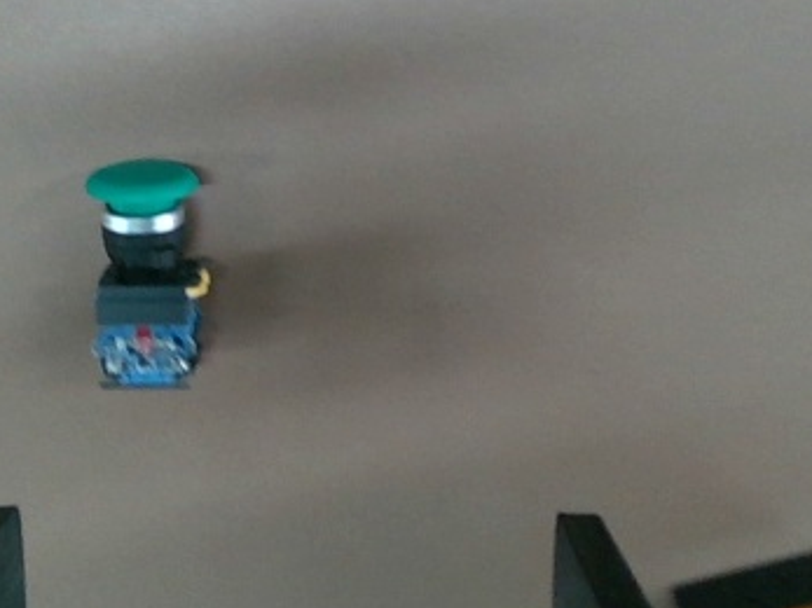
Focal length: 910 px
Tell me the sideways distance I'd have to cover to line up with the green-capped button at pixel column 134, row 185.
A. 6.5cm right
B. 6.5cm left
B. 6.5cm left
Does pointing the jaws straight at the green-capped button at pixel column 134, row 185 require an upward or a downward shift in the gripper camera image?
A. up
B. down
A. up
How far does the hand have to reach forward to get level with the green-capped button at pixel column 134, row 185?
A. 15.7cm
B. 22.8cm
C. 10.8cm
D. 33.2cm
A. 15.7cm
